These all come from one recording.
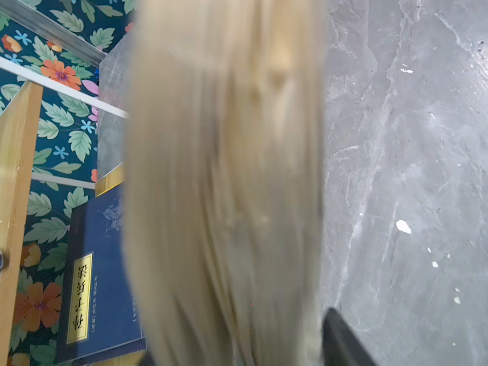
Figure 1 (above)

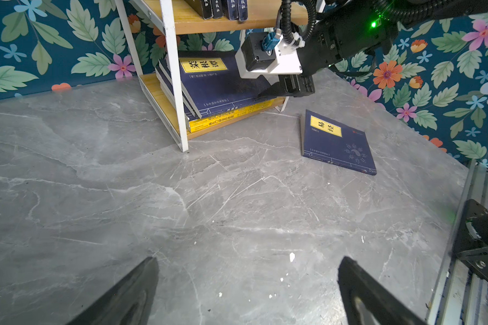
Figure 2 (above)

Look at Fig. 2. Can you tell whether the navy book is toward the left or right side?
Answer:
right
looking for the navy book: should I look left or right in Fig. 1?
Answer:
left
